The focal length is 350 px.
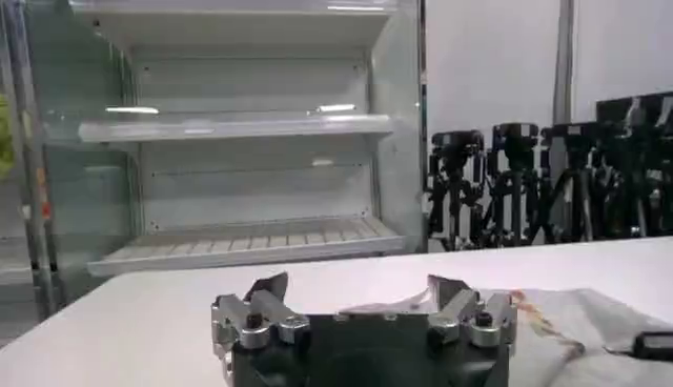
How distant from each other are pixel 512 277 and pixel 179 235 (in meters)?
1.074

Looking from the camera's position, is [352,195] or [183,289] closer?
[183,289]

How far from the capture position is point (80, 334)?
0.426 m

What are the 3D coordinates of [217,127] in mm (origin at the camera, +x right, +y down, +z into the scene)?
(-334, -196, 963)

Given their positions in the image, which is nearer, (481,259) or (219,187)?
(481,259)

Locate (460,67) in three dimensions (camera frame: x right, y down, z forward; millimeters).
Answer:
(603, -641, 1702)

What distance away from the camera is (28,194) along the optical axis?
0.798 metres

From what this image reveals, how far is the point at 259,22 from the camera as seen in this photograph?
107.0 centimetres

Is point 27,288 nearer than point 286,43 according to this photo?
Yes

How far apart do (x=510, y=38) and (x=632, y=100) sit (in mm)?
651

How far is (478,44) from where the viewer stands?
1.709m

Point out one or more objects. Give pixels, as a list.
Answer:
- shirt (589, 317)

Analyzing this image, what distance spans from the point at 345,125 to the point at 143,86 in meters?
0.803

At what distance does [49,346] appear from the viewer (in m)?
0.402

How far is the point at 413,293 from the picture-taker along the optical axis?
1.691ft

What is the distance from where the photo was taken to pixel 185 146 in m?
1.296

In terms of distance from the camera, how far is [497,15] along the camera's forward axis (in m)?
1.711

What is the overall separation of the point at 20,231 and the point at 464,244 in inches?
62.73
